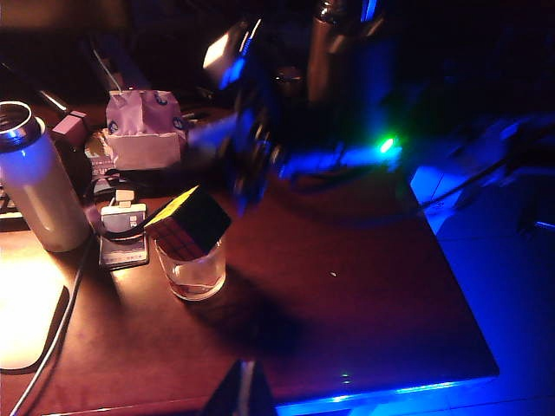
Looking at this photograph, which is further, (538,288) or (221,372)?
(538,288)

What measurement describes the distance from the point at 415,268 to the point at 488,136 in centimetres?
30.9

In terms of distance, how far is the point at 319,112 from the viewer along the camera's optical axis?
1.090ft

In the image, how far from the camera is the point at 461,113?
0.295 meters

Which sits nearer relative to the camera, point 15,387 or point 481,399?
point 15,387

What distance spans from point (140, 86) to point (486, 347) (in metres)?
0.709

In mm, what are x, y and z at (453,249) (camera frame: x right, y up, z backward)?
(658, -156, -1538)

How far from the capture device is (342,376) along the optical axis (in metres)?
0.453

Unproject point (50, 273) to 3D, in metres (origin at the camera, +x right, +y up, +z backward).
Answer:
(-0.302, -0.083, -0.511)

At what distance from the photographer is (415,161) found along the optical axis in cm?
31.3

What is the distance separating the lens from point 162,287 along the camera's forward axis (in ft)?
1.672

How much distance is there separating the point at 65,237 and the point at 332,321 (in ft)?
1.188

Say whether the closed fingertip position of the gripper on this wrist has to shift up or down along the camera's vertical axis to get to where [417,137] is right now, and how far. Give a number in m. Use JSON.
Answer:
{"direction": "up", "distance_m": 0.093}

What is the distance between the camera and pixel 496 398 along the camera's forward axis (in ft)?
3.866

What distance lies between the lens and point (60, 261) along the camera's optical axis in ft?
1.718

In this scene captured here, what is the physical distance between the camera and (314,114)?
333 millimetres

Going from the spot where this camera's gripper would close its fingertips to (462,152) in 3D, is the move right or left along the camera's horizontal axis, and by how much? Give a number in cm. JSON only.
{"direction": "right", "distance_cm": 14.0}

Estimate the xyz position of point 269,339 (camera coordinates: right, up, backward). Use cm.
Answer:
(-1.9, -15.7, -47.5)

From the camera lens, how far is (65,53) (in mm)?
767

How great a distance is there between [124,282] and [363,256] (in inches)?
12.86

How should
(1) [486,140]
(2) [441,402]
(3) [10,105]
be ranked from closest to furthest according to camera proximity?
(1) [486,140]
(3) [10,105]
(2) [441,402]

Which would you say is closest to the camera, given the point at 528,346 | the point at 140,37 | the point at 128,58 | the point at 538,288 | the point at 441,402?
the point at 128,58

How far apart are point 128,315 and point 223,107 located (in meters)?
0.445

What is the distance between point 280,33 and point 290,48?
5.8 centimetres

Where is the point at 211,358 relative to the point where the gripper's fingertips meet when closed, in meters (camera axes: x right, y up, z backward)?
(-0.076, -0.134, -0.360)

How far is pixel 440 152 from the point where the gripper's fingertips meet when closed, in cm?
25.4
